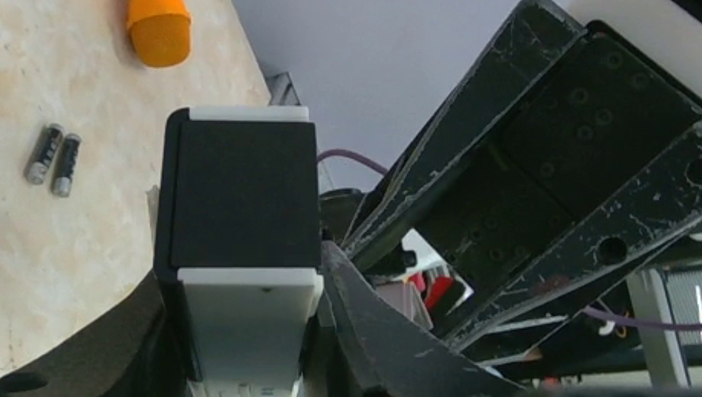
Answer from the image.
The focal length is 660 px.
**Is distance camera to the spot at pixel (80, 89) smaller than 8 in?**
No.

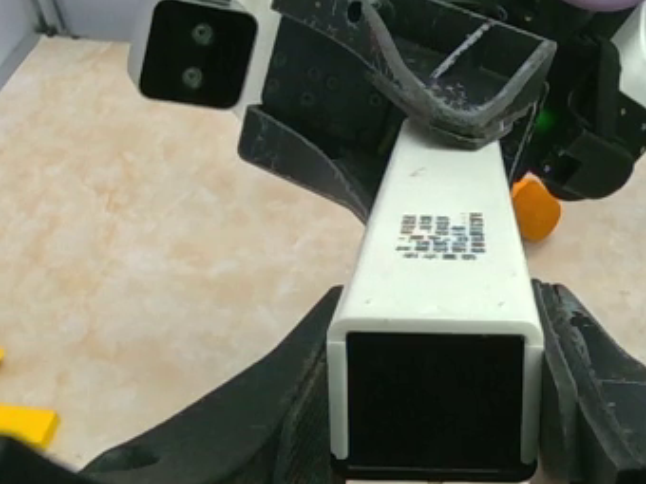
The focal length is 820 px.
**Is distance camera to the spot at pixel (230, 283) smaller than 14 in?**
No.

